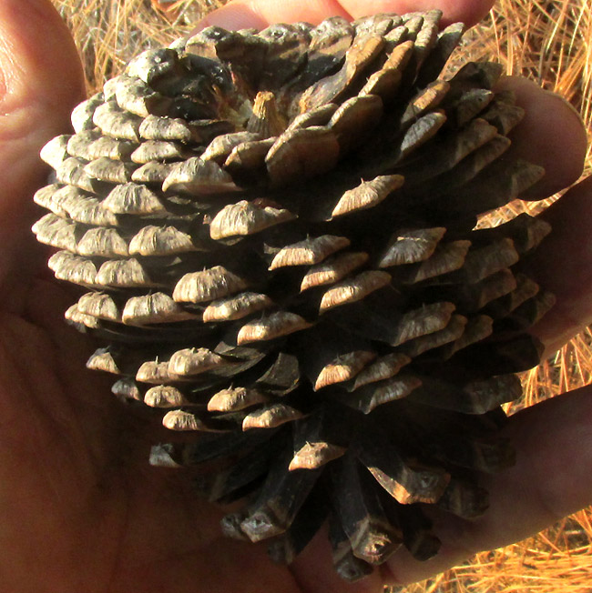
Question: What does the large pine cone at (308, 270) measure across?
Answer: 3.1 inches

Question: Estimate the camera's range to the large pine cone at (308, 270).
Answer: 5.9 inches

